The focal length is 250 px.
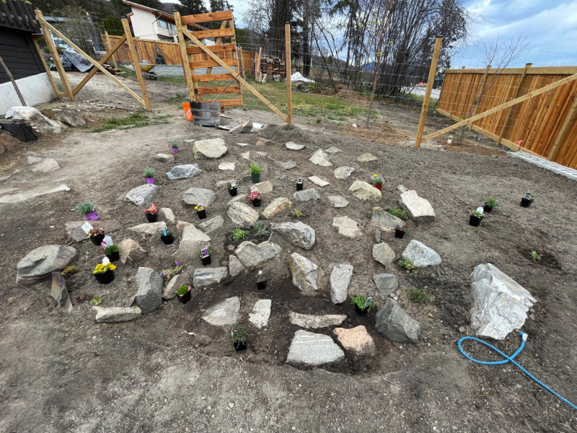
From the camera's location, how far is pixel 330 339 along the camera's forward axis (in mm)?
2164

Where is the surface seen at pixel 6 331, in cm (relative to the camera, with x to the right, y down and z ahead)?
(-234, 95, 211)

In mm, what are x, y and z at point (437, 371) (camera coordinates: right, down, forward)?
(1138, 1183, 1944)

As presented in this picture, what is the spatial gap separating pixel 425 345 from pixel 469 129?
904 centimetres

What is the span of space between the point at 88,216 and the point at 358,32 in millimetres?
18580

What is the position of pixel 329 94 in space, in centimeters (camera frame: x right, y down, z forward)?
(230, -689, 1433)

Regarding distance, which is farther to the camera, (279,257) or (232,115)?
(232,115)

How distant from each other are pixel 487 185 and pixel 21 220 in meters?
6.94

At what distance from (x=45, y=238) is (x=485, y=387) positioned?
178 inches

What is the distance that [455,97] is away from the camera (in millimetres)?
11305

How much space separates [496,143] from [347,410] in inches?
345

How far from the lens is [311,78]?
18000 millimetres

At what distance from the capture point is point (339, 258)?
293 cm

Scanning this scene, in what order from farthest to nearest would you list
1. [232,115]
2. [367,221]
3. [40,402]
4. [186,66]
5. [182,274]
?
[232,115]
[186,66]
[367,221]
[182,274]
[40,402]

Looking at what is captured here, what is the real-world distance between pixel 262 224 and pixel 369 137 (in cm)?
501

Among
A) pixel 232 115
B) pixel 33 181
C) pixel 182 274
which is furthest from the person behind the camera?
pixel 232 115

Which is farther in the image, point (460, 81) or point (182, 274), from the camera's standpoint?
point (460, 81)

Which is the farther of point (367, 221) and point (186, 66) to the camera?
point (186, 66)

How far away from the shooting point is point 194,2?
31.2m

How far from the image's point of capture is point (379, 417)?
1.70 m

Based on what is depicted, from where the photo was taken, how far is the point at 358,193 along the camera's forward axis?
12.8 ft

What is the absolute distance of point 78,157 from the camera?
4.98 m

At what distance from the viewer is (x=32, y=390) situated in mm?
1756
